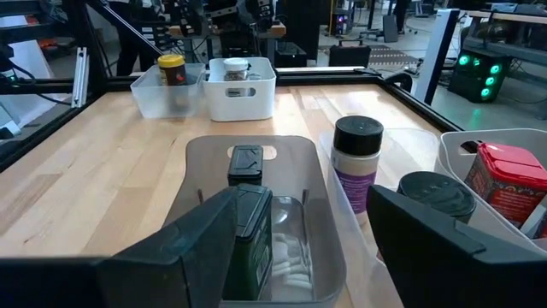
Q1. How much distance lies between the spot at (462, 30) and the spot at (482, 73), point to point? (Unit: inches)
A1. 31.2 in

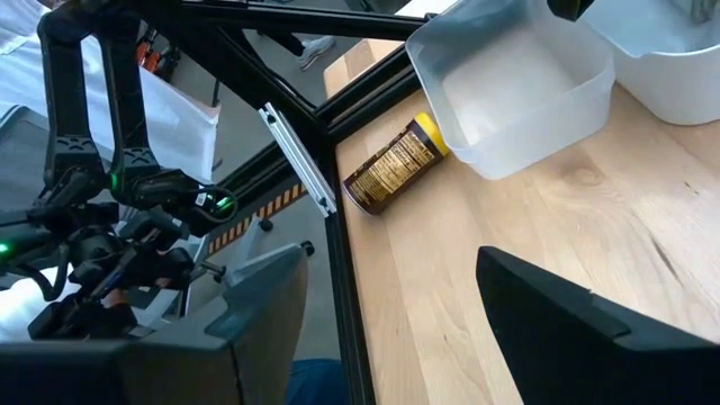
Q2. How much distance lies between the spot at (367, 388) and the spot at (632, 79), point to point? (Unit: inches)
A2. 12.5 in

